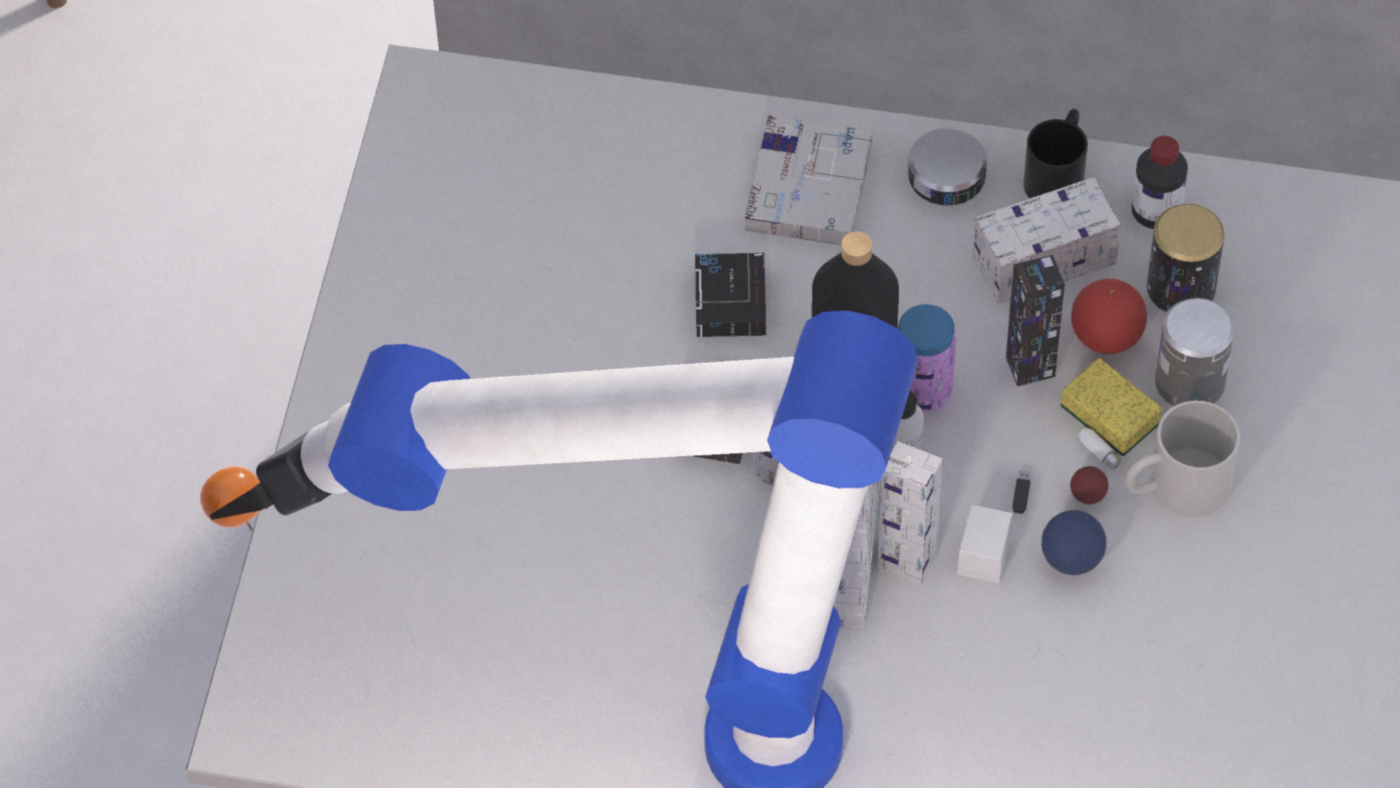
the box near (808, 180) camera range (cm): 446
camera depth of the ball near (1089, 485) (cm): 423
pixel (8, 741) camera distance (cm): 492
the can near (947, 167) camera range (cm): 445
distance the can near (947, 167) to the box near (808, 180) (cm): 15
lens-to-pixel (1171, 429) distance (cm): 424
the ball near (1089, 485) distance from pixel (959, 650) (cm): 22
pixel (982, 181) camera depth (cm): 446
